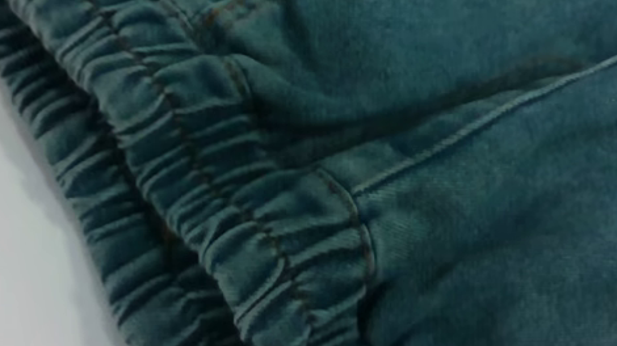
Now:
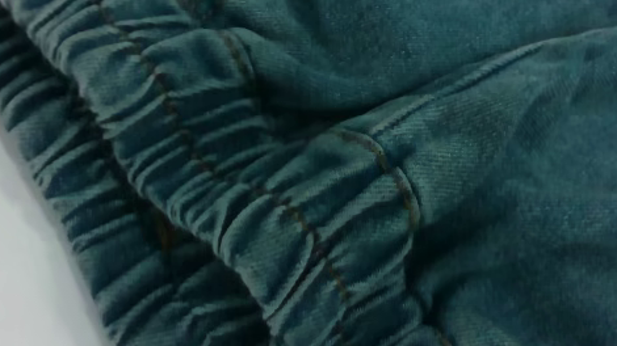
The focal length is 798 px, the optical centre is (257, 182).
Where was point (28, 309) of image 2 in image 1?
[52, 295]
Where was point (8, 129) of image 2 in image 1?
[36, 137]
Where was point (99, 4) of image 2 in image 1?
[117, 33]
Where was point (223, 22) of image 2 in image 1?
[225, 50]
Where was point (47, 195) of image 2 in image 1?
[68, 195]
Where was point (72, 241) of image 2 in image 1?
[87, 234]
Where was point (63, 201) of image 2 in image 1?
[81, 201]
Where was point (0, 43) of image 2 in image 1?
[31, 66]
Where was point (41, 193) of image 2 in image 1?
[62, 193]
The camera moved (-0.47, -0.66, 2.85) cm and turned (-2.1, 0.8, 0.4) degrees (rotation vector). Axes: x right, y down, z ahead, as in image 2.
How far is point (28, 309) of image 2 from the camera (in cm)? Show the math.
Match in image 1: (52, 295)
Lens distortion: small
With the camera's turn undone = (52, 295) rotated by (2.1, -0.8, -0.4) degrees = (42, 267)
Parallax in y = 267 − 309 = -42 px
Pixels from centre = 267 − 182 = 85 px
Depth = (focal length × move down − pixels from centre × move ahead) / parallax = (798 × (-0.66) − 85 × 2.85) / (-42) = (-526.68 − 242.25) / (-42) = -768.93 / (-42) = 18.3 cm
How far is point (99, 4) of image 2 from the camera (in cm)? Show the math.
Match in image 1: (117, 33)
Lens distortion: small
With the camera's turn undone = (117, 33) rotated by (2.1, -0.8, -0.4) degrees = (103, 3)
Parallax in x = 103 − 99 = 4 px, too small to triangulate
Depth ≈ 19.6 cm
